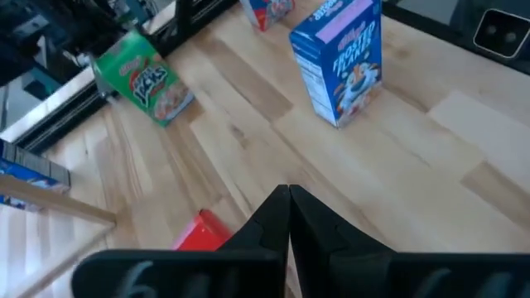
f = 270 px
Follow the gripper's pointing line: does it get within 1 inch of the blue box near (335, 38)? no
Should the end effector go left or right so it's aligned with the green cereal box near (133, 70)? Left for the green cereal box near (133, 70).
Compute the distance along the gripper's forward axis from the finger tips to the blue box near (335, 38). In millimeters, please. Approximately 140 millimeters.
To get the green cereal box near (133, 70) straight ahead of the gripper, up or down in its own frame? You'd move up.
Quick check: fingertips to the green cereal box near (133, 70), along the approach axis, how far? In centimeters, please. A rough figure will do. 27 centimeters from the fingertips.
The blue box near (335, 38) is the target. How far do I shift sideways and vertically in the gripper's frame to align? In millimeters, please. You'd move 46 millimeters to the right and 67 millimeters up.
